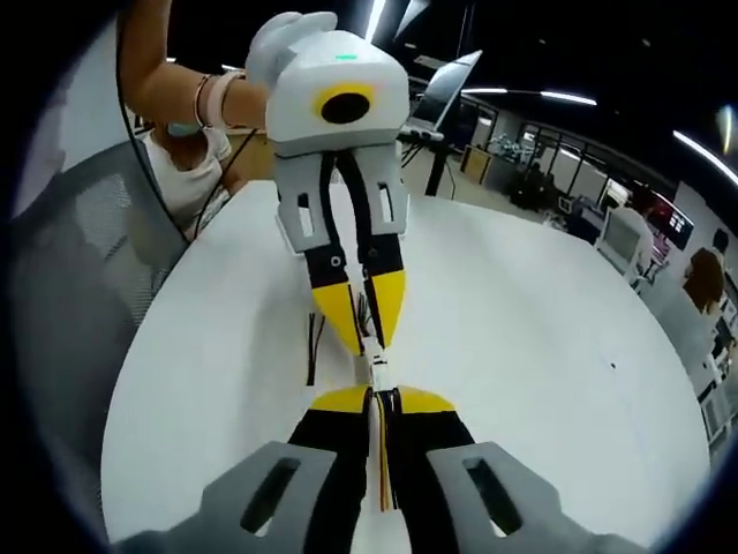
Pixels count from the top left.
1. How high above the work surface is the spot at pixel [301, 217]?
10.7 centimetres
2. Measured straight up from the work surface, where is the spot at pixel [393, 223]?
10.9 centimetres
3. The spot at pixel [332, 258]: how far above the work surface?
9.1 centimetres
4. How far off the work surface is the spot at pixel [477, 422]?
0.0 centimetres
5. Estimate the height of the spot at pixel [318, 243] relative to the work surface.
9.7 centimetres
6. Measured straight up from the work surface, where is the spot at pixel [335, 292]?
7.7 centimetres
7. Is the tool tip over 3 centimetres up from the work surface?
yes
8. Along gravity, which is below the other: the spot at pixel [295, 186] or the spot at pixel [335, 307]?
the spot at pixel [335, 307]
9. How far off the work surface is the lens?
16.9 centimetres
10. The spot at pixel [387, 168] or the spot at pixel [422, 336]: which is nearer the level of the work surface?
the spot at pixel [422, 336]
